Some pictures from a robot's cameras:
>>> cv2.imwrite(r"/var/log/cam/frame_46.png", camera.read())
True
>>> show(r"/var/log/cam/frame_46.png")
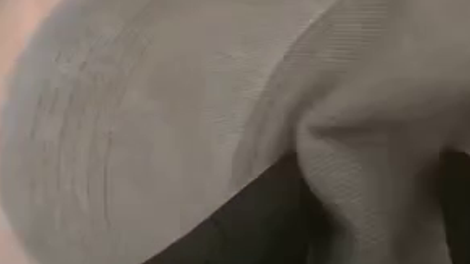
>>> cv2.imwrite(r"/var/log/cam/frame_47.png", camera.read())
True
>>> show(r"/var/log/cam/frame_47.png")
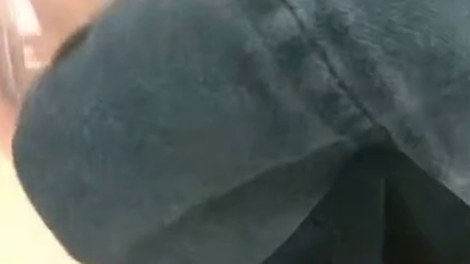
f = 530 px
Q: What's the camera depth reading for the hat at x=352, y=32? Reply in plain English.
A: The photo places the hat at x=352, y=32 at a depth of 3.9 inches.
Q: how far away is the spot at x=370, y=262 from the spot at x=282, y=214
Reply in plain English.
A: distance from the spot at x=282, y=214 to the spot at x=370, y=262 is roughly 2.1 inches
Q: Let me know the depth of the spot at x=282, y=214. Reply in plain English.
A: The photo places the spot at x=282, y=214 at a depth of 4.5 inches.
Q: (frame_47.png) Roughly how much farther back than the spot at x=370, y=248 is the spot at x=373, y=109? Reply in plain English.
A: Along the optical axis, the spot at x=373, y=109 is offset behind the spot at x=370, y=248 by 1.4 inches.
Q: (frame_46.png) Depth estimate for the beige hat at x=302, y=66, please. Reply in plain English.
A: The beige hat at x=302, y=66 is at a depth of 4.6 inches.
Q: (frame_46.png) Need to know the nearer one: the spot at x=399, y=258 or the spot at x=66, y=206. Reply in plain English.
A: Of the spot at x=399, y=258 and the spot at x=66, y=206, the lower depth value goes to the spot at x=399, y=258.
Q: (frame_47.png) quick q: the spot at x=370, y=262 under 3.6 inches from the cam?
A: Yes.
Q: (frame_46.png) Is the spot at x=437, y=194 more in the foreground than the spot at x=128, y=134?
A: Yes.
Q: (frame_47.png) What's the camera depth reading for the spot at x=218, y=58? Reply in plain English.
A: The spot at x=218, y=58 lies at roughly 4.2 inches from the camera.
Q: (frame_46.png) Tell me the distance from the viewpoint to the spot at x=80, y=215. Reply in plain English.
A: The depth of the spot at x=80, y=215 is 6.4 inches.
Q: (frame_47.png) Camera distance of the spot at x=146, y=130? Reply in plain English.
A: The distance from the camera to the spot at x=146, y=130 is 4.4 inches.
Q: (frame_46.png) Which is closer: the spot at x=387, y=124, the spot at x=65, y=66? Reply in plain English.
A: In the comparison between the spot at x=387, y=124 and the spot at x=65, y=66, the closer to the camera is the spot at x=387, y=124.
